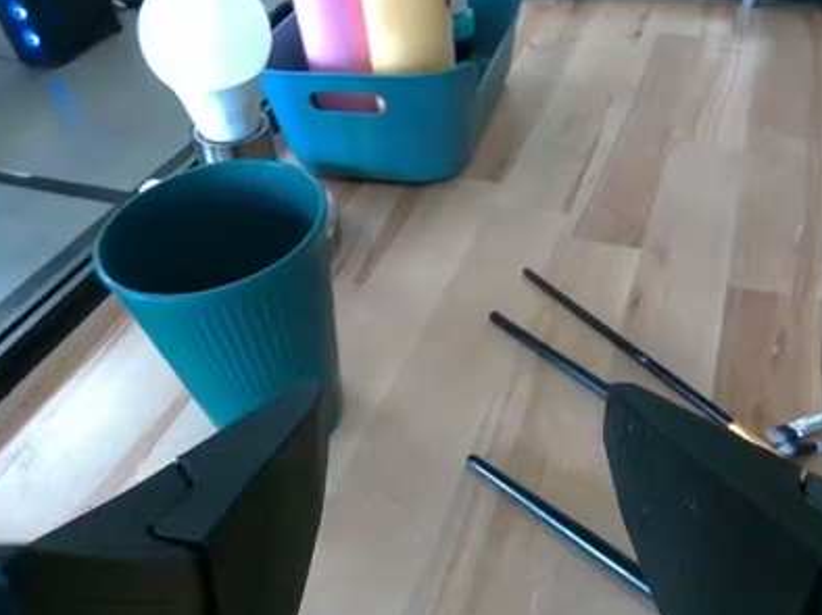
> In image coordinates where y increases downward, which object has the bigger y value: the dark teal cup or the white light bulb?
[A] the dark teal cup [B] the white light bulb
A
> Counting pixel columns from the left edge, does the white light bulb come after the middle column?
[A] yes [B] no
B
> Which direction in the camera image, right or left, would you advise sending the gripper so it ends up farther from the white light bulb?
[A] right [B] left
A
